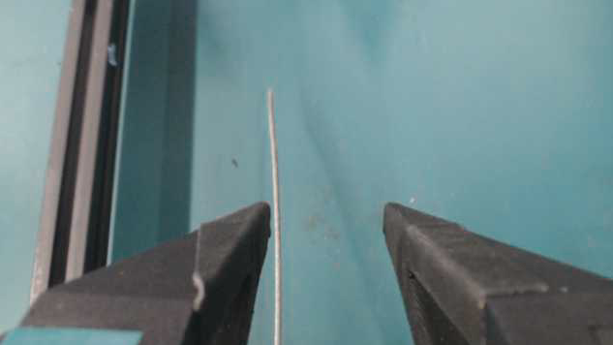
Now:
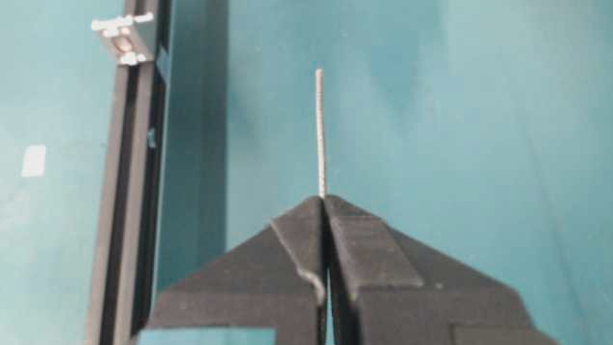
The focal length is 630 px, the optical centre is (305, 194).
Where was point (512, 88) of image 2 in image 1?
[501, 26]
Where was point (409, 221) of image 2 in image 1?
[384, 160]
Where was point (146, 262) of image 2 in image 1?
[103, 190]
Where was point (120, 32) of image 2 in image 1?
out of view
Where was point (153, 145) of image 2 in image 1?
[114, 63]
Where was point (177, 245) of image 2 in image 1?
[137, 174]
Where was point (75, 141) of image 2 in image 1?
[28, 56]
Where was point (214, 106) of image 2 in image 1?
[182, 26]
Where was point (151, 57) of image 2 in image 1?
out of view
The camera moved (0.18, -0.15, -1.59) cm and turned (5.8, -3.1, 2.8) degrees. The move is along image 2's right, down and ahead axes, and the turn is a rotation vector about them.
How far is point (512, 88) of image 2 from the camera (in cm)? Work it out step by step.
In image 1: (501, 26)
Lens distortion: small
With the camera's turn undone = (501, 26) rotated by (-5.8, 3.1, -2.8) degrees = (527, 80)
Parallax in x = 527 - 512 = 15 px
Pixels from centre = 527 - 305 = 222 px
Depth = (focal length · move right - pixels from centre · move ahead) / parallax = (630 · 0.18 - 222 · (-1.59)) / 15 = (113.4 - (-352.98)) / 15 = 466.38 / 15 = 31.1 cm
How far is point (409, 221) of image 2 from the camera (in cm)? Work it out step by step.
In image 1: (384, 160)
Lens distortion: small
With the camera's turn undone = (384, 160) rotated by (-5.8, 3.1, -2.8) degrees = (419, 219)
Parallax in x = 419 - 409 = 10 px
Pixels from centre = 419 - 305 = 114 px
Depth = (focal length · move right - pixels from centre · move ahead) / parallax = (630 · 0.18 - 114 · (-1.59)) / 10 = (113.4 - (-181.26)) / 10 = 294.66 / 10 = 29.5 cm
